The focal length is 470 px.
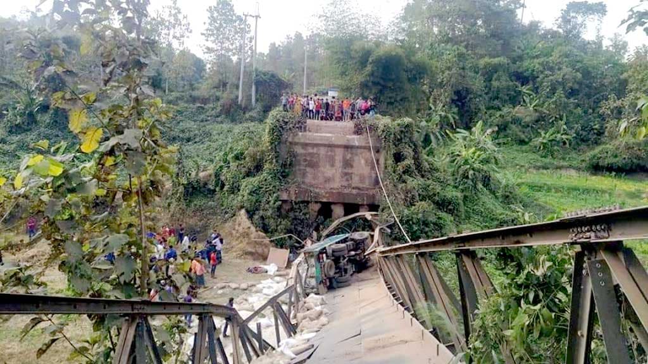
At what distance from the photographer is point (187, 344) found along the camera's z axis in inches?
284

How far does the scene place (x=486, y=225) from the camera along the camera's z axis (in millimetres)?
18203

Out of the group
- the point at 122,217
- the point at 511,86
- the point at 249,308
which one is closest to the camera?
the point at 122,217

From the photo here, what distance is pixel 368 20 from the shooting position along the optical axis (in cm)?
3281

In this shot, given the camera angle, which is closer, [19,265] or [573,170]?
[19,265]

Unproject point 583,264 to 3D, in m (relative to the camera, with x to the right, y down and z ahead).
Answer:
(0.96, 0.31, 1.75)

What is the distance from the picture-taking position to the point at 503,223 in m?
17.8

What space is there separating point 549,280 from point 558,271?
3.7 inches

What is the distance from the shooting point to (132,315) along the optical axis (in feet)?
8.07

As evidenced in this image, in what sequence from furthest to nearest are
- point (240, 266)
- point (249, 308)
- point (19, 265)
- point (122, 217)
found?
1. point (240, 266)
2. point (249, 308)
3. point (122, 217)
4. point (19, 265)

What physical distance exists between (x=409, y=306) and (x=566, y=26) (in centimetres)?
4348

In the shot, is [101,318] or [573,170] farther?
[573,170]

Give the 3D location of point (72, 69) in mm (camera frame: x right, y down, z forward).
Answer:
(-1490, -665, 2781)

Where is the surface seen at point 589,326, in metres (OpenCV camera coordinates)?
(1.00, 0.54, 1.77)

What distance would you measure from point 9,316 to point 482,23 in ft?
129

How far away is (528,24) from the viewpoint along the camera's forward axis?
40312 millimetres

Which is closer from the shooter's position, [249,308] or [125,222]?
[125,222]

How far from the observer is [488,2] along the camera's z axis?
35812mm

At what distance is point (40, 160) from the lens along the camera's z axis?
225 cm

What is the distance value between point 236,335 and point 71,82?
2.96 m

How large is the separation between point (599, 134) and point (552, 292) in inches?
1320

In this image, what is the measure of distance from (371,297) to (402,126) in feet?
31.0

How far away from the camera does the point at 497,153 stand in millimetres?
24188
